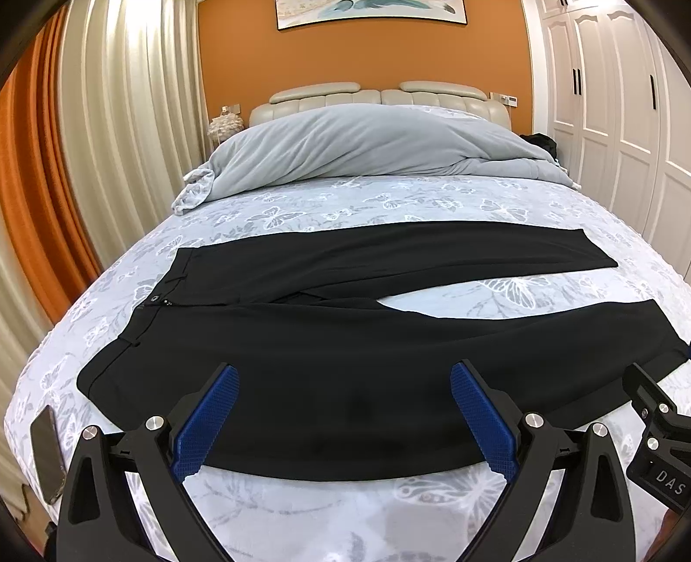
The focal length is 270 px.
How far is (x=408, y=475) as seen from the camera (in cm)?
16.0

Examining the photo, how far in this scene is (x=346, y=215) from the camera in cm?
58.8

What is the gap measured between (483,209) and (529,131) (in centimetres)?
185.4

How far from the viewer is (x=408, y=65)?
1.398 m

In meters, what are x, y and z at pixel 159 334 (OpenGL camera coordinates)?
(-0.250, -0.069, -0.295)

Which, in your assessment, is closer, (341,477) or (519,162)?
(341,477)

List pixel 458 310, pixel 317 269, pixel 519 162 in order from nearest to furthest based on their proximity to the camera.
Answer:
1. pixel 458 310
2. pixel 317 269
3. pixel 519 162

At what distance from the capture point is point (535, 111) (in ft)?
4.736

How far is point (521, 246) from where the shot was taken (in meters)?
0.411

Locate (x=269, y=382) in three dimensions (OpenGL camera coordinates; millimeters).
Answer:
(-72, -95, -235)

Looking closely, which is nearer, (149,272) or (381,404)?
(381,404)

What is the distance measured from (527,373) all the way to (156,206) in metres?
1.815

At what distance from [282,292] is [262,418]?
170 mm

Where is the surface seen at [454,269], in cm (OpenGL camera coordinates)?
(15.5, 1.8, -36.1)

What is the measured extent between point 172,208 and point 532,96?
252.7 centimetres

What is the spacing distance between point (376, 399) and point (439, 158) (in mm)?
871

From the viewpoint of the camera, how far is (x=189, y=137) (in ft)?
5.168

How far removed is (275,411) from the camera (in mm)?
210

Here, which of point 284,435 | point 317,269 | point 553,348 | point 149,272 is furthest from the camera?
point 149,272

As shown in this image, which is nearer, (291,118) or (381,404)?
(381,404)

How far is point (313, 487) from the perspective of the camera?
0.516ft

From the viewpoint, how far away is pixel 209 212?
73.8 centimetres

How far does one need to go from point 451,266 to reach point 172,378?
0.387 m
